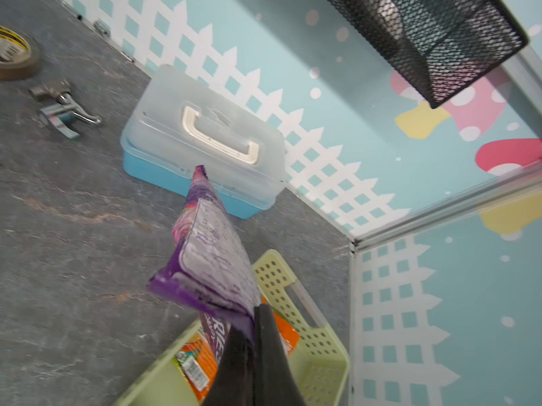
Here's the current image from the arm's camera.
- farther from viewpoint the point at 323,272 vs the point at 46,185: The point at 323,272.
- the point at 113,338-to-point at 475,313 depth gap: 162 millimeters.
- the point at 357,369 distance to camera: 542 millimeters.
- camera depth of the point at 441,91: 280 millimeters.
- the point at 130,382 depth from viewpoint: 267 millimeters.
